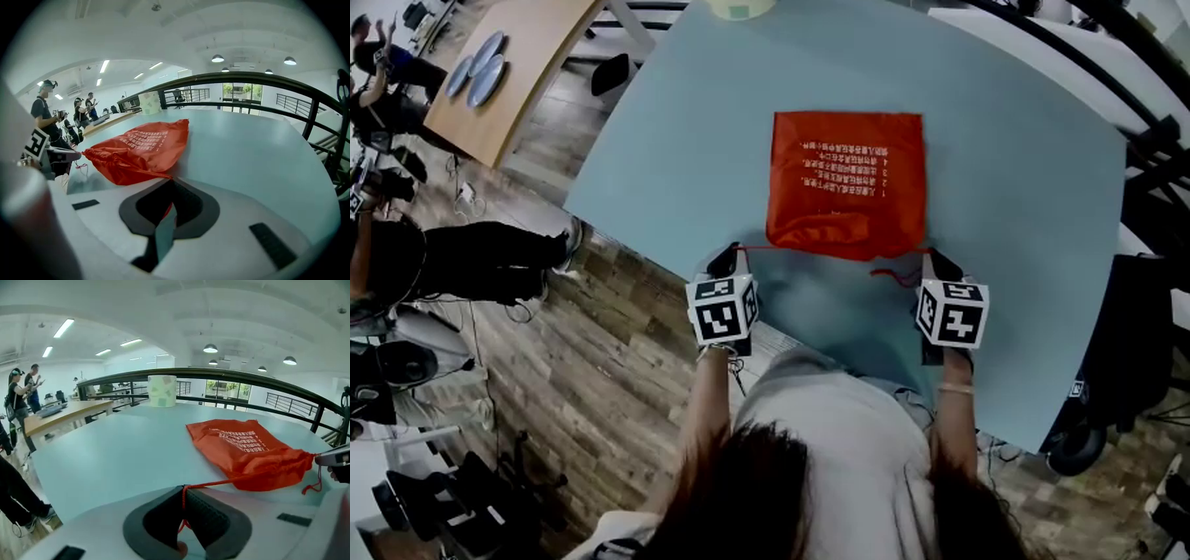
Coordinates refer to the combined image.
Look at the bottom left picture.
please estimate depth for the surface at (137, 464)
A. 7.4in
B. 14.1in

A. 7.4in

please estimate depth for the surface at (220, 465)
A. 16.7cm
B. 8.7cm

A. 16.7cm

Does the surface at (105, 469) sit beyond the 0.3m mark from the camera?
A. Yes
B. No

B. No

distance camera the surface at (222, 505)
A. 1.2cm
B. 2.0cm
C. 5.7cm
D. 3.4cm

C. 5.7cm

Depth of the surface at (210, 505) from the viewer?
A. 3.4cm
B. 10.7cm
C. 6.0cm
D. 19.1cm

C. 6.0cm

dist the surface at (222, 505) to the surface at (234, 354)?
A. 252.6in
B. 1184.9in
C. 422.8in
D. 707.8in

A. 252.6in

